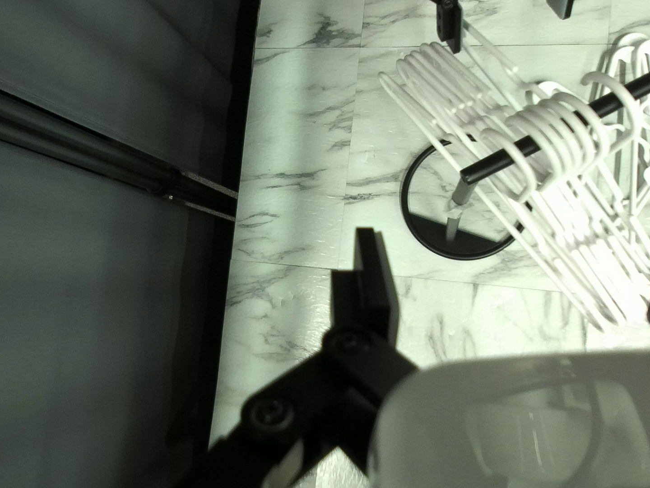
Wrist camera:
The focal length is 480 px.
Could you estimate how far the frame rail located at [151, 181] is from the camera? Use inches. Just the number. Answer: 27.2
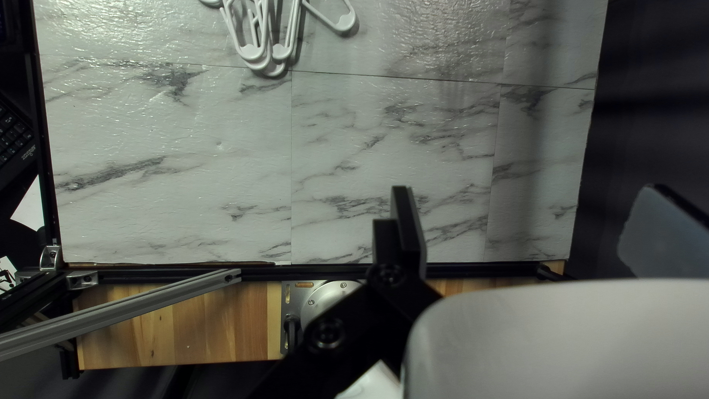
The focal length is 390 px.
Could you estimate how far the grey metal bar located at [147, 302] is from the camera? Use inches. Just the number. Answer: 18.3
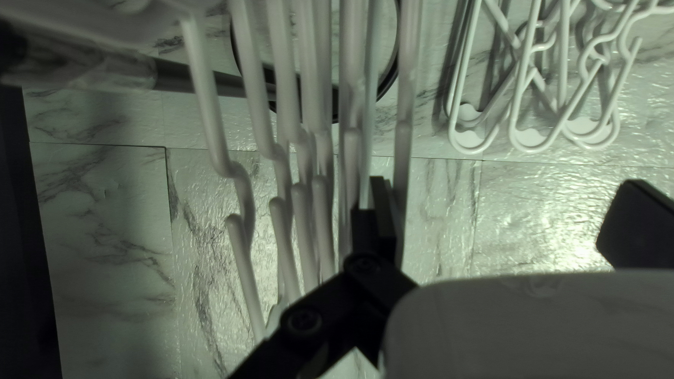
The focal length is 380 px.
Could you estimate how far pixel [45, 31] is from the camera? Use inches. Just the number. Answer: 3.4
